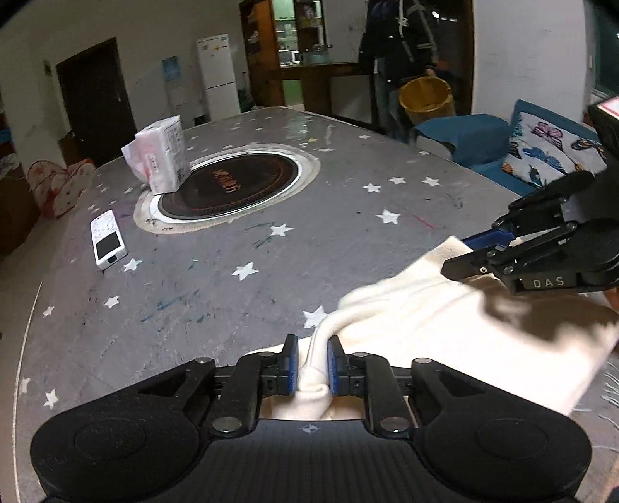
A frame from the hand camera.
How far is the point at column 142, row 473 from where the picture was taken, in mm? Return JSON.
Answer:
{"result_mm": 38}
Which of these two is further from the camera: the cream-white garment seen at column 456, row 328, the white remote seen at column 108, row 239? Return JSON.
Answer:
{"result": "white remote"}
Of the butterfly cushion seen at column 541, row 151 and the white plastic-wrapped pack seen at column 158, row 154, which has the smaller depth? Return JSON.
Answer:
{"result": "white plastic-wrapped pack"}
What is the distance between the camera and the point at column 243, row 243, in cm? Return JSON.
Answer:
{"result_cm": 29.6}
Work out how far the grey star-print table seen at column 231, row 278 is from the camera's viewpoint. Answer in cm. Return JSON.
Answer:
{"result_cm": 25.6}
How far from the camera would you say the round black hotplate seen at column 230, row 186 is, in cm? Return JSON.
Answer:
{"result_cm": 42.3}
